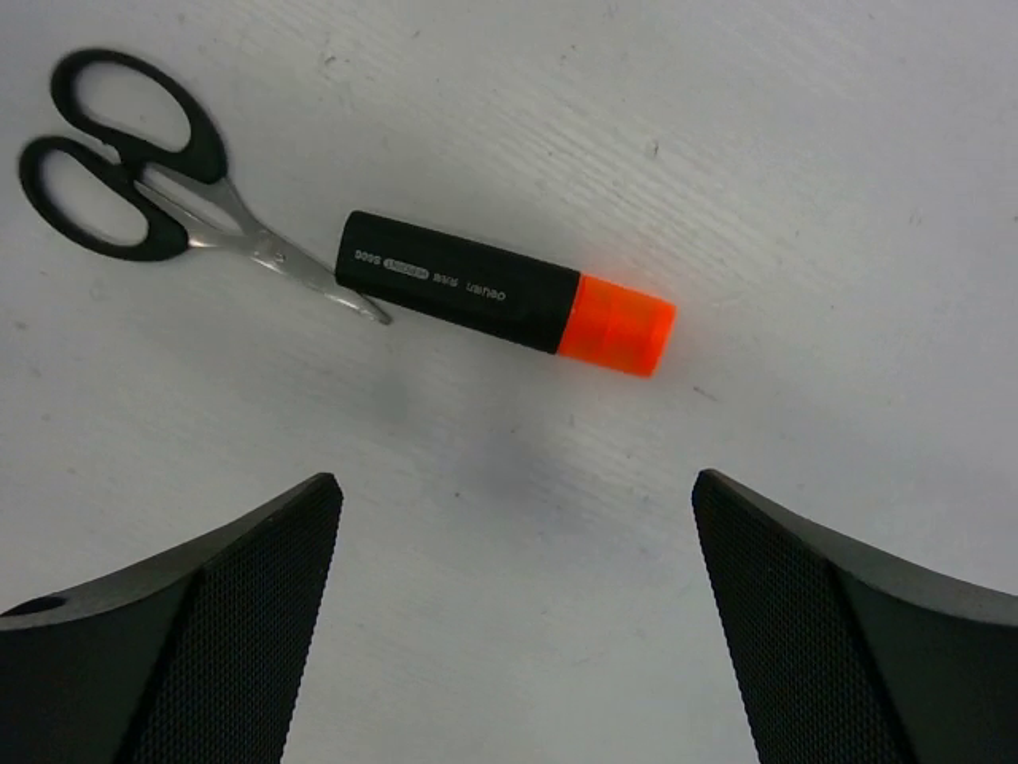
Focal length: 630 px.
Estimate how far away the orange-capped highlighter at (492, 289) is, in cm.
19.3
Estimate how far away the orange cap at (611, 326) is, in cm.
19.7
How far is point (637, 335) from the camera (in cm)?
19.3
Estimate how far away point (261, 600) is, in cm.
10.3
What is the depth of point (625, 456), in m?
0.222
